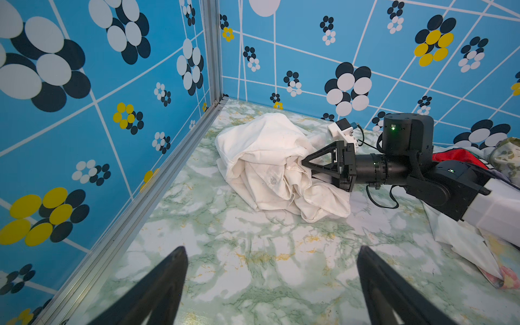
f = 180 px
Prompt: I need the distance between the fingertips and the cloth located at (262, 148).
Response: 26.7cm.

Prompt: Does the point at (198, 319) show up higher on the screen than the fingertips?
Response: No.

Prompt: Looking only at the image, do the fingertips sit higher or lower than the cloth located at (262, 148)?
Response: Lower.

